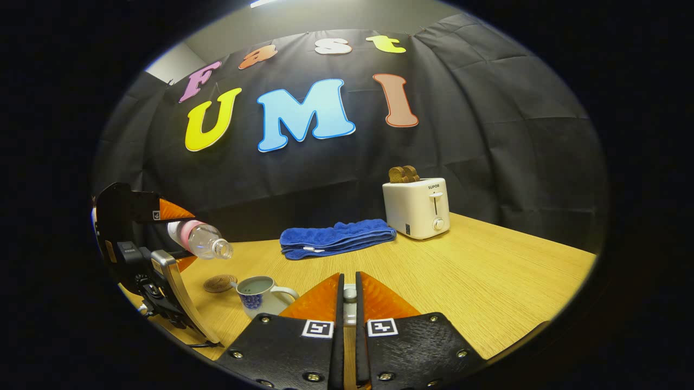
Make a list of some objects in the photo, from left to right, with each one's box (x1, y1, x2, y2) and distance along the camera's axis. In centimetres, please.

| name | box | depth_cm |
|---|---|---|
| brown oval object | [203, 275, 237, 293] | 26.0 |
| white blue mug | [232, 276, 299, 318] | 15.5 |
| blue letter M | [257, 79, 356, 152] | 59.7 |
| blue towel | [280, 219, 396, 260] | 46.1 |
| white toaster | [382, 178, 450, 239] | 39.5 |
| brown oval object | [388, 166, 404, 183] | 51.1 |

